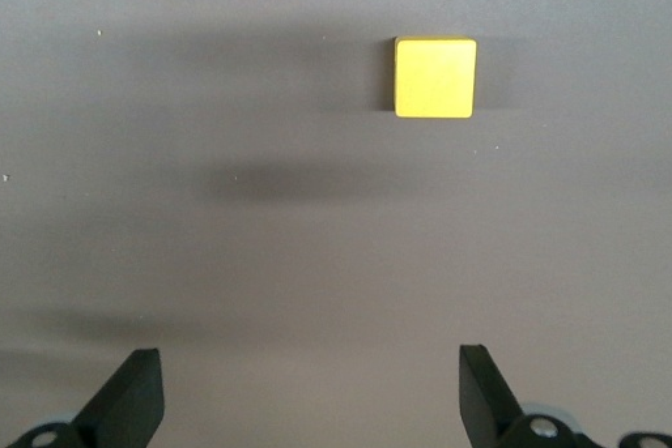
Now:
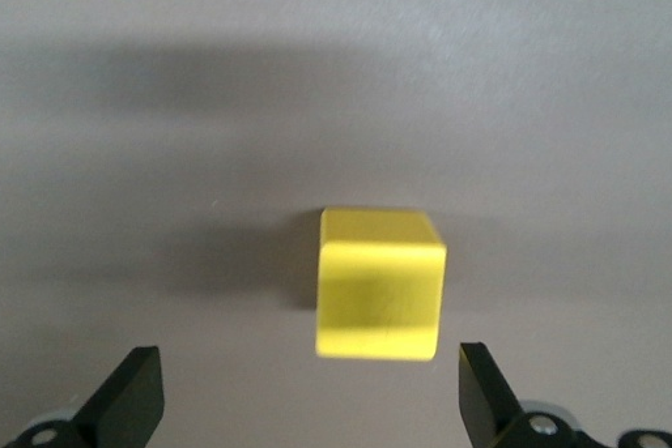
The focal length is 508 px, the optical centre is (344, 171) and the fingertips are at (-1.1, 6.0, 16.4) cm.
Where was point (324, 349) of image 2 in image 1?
[401, 114]
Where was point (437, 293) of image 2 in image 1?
[472, 71]
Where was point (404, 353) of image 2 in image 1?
[451, 113]
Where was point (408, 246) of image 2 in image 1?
[452, 41]
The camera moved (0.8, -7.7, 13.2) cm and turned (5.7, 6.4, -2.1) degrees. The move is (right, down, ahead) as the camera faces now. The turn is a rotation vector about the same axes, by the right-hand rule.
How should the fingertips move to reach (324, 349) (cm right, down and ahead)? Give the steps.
Match in image 1: (401, 114)
Lens distortion: small
With the camera's turn undone = (401, 114) rotated by (-5.7, -6.4, 2.1) degrees = (345, 166)
Disparity in y = 166 − 349 = -183 px
Pixels from centre = 166 − 171 = -5 px
Depth = (focal length × move down − pixels from centre × move ahead) ÷ disparity = (508 × (-7.7) − (-5) × 13.2) ÷ (-183) = (-3911.6 − (-66)) ÷ (-183) = -3845.6 ÷ (-183) = 21.0 cm
Right of the camera = (x − centre x) × depth ÷ focal length = (324 − 344) × 21.0 ÷ 508 = -0.8 cm
Down from the camera = (y − centre y) × depth ÷ focal length = (349 − 171) × 21.0 ÷ 508 = 7.4 cm
Offset = (right, down, depth) − fingertips = (-0.8, 7.4, 21.0) − (-1.1, 6.0, 16.4) = (0.3, 1.4, 4.6) cm
Between the fingers? no
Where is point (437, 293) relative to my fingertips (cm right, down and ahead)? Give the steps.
Match in image 1: (472, 71)
Lens distortion: small
With the camera's turn undone = (472, 71) rotated by (-5.7, -6.4, 2.1) degrees = (414, 128)
Disparity in y = 128 − 293 = -165 px
Pixels from centre = 128 − 171 = -43 px
Depth = (focal length × move down − pixels from centre × move ahead) ÷ disparity = (508 × (-7.7) − (-43) × 13.2) ÷ (-165) = (-3911.6 − (-567.6)) ÷ (-165) = -3344 ÷ (-165) = 20.3 cm
Right of the camera = (x − centre x) × depth ÷ focal length = (437 − 344) × 20.3 ÷ 508 = 3.7 cm
Down from the camera = (y − centre y) × depth ÷ focal length = (293 − 171) × 20.3 ÷ 508 = 4.9 cm
Offset = (right, down, depth) − fingertips = (3.7, 4.9, 20.3) − (-1.1, 6.0, 16.4) = (4.8, -1.1, 3.9) cm
Between the fingers? no
